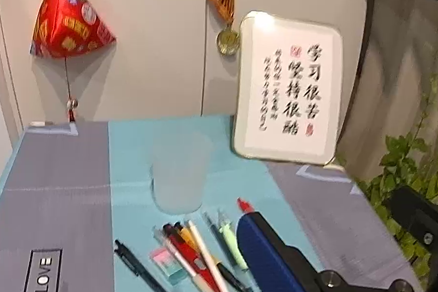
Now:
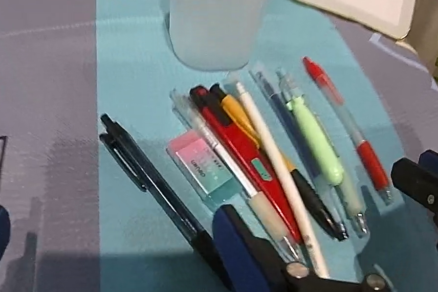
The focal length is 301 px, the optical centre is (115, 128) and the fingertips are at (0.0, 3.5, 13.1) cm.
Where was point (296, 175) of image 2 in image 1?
[220, 266]
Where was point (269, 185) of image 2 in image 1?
[203, 271]
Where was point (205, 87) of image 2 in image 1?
[171, 224]
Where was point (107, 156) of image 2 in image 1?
[118, 260]
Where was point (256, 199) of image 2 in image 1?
[196, 278]
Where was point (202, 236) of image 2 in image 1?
out of view
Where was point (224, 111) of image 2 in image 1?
[180, 236]
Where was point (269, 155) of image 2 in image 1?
[204, 257]
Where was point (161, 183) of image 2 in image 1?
[146, 272]
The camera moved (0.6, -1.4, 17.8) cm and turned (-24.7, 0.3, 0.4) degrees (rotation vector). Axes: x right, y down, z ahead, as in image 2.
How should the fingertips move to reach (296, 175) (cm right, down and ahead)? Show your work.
Match in image 1: (220, 266)
Lens distortion: too large to triangulate
Depth by eye ≈ 15.7 cm
Right of the camera ≈ 11.0 cm
Down from the camera ≈ 2.8 cm
From the fingertips = (right, down, depth) - fingertips = (11.0, 2.8, 15.7) - (0.0, 3.5, 13.1) = (11.0, -0.7, 2.6) cm
Between the fingers? no
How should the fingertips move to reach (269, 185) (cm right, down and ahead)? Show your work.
Match in image 1: (203, 271)
Lens distortion: noticeable, but triangulation still works here
Corrected for the turn = (203, 271) rotated by (24.7, -0.3, -0.4) degrees = (193, 131)
Disparity in x = 193 - 269 = -76 px
Pixels from centre = 193 - 115 = 78 px
Depth = (focal length · move right - pixels from centre · move ahead) / disparity = (301 · 0.6 - 78 · 17.8) / (-76) = (180.6 - 1388.4) / (-76) = -1207.8 / (-76) = 15.9 cm
Right of the camera ≈ 9.1 cm
Down from the camera ≈ 3.4 cm
From the fingertips = (right, down, depth) - fingertips = (9.1, 3.4, 15.9) - (0.0, 3.5, 13.1) = (9.1, -0.1, 2.8) cm
Between the fingers? no
